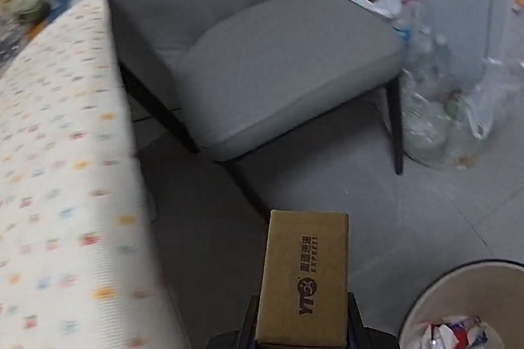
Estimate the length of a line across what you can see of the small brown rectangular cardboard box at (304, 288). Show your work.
True size ≈ 2.5 cm
Endpoints: (261, 287), (347, 290)
Size in pixels = √((347 - 261)² + (290 - 287)²) = 86 px
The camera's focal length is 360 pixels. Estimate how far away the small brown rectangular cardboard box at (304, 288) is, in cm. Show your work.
Depth = focal length × true size / size in pixels = 360 × 2.5 / 86 = 10.5 cm
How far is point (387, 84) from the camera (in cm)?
66.1
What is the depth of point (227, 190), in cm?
108.9
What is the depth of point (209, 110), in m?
0.621
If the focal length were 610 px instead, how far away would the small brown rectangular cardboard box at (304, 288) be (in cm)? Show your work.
Depth = focal length × true size / size in pixels = 610 × 2.5 / 86 = 17.7 cm
